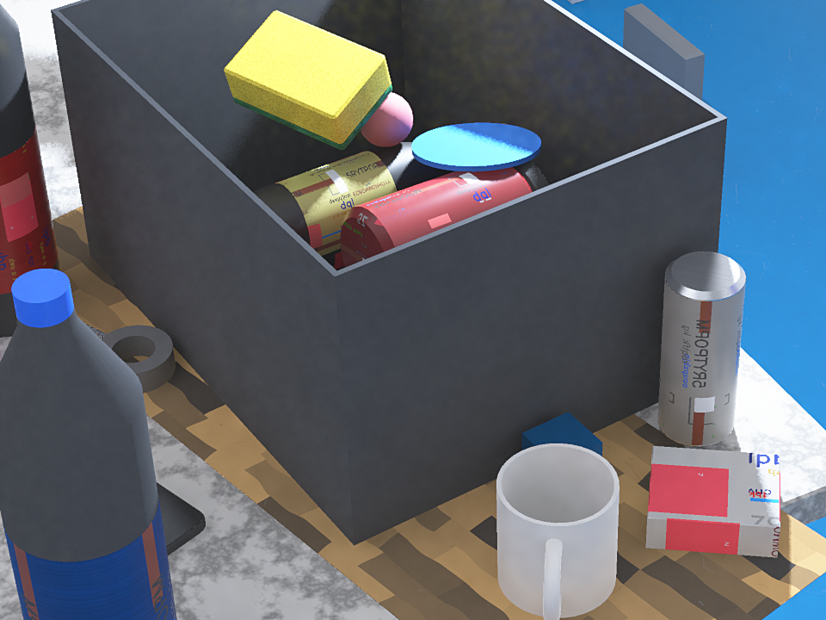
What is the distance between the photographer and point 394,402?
4.236 feet

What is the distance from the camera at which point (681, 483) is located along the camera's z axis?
1.335 meters

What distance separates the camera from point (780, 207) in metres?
3.015

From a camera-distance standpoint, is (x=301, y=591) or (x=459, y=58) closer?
(x=301, y=591)

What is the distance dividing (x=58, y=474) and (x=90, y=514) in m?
0.035

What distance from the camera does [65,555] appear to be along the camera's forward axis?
1.113 metres

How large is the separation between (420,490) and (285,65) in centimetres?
32.3

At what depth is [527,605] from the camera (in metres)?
1.283

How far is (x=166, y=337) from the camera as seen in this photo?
149.3 centimetres

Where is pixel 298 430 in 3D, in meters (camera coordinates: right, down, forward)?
(-0.076, 0.080, 1.352)

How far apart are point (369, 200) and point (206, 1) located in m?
0.220

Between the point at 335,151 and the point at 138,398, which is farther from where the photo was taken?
the point at 335,151

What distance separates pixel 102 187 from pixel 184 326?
0.132m

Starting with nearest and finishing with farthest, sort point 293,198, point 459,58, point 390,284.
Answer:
point 390,284 → point 293,198 → point 459,58

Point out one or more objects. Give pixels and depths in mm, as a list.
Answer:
- ball (389,122): 1459 mm
- coaster (476,146): 1445 mm

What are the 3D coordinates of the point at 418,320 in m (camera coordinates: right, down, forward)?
(0.003, 0.007, 1.265)

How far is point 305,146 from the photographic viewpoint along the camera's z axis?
167.3cm

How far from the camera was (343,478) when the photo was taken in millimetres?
1312
